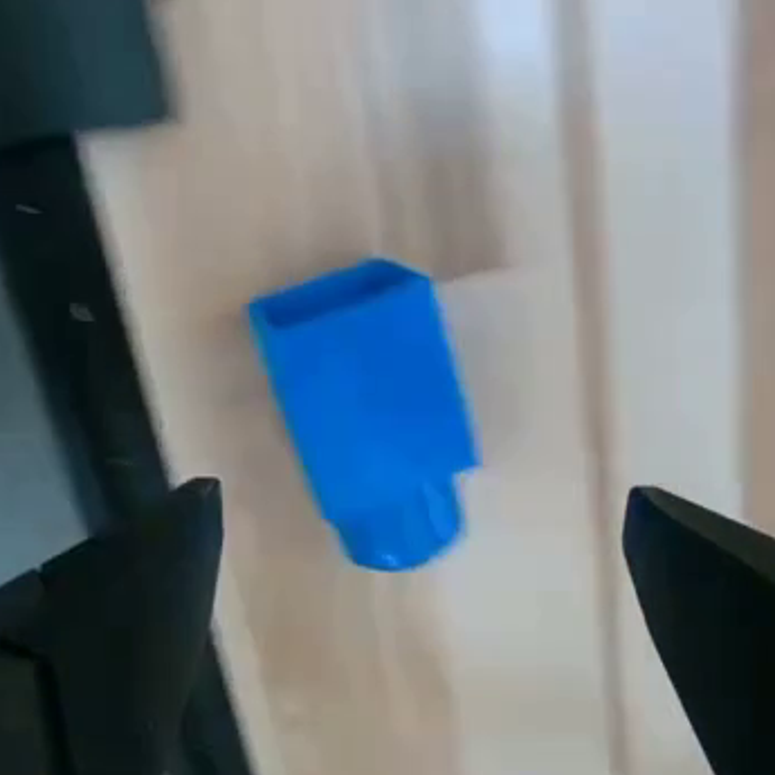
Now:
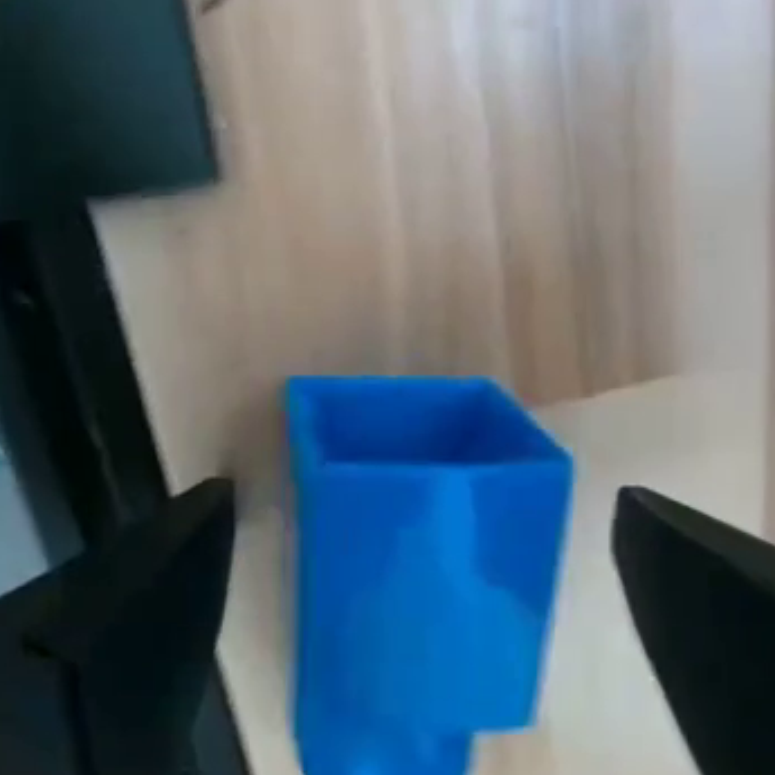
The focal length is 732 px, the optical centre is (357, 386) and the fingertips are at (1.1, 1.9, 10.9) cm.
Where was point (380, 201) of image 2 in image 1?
[283, 123]
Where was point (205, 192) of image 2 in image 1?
[165, 131]
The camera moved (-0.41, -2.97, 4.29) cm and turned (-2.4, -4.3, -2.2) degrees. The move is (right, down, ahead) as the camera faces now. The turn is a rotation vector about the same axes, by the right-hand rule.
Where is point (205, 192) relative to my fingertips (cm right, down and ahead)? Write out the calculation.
Same point in image 1: (165, 131)
Lens distortion: small
With the camera's turn undone = (165, 131) rotated by (2.4, 4.3, 2.2) degrees = (231, 94)
Disparity in y = 94 - 192 = -98 px
Pixels from centre = 94 - 386 = -292 px
Depth = (focal length * move down - pixels from centre * move ahead) / disparity = (732 * (-2.97) - (-292) * 4.29) / (-98) = (-2174.04 - (-1252.68)) / (-98) = -921.36 / (-98) = 9.4 cm
Right of the camera = (x - centre x) * depth / focal length = (205 - 357) * 9.4 / 732 = -2.0 cm
Down from the camera = (y - centre y) * depth / focal length = (192 - 386) * 9.4 / 732 = -2.5 cm
From the fingertips = (right, down, depth) - fingertips = (-2.0, -2.5, 9.4) - (1.1, 1.9, 10.9) = (-3.1, -4.4, -1.5) cm
Would closing now pinch that exact spot? no
